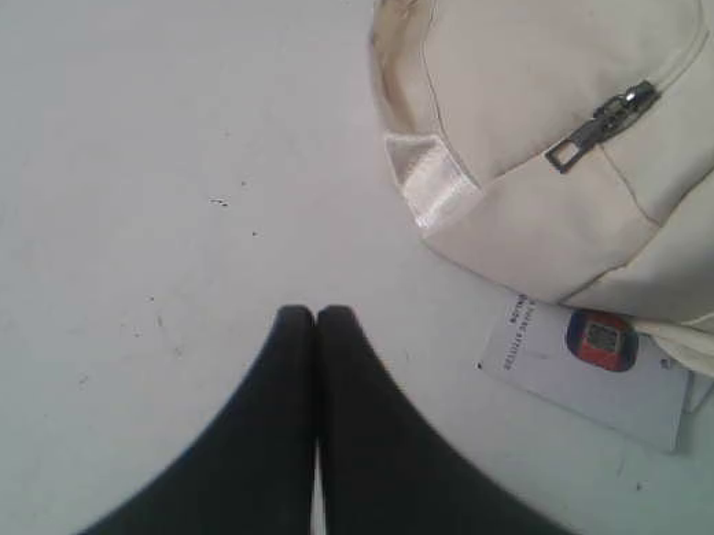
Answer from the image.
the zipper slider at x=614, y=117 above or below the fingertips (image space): above
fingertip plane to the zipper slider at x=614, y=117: 5.0 inches
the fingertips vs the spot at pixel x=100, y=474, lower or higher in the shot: higher
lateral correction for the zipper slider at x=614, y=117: right
